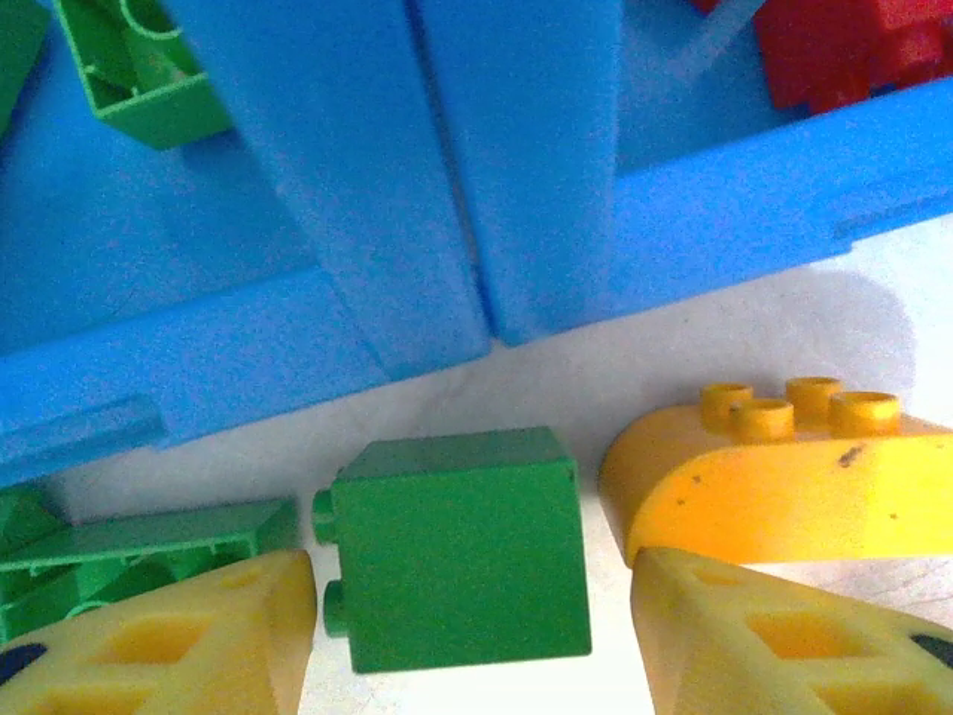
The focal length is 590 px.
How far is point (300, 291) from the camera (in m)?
0.063
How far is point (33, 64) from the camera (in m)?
0.115
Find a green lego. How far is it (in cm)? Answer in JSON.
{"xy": [454, 532], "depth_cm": 9.1}
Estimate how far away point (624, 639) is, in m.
0.123
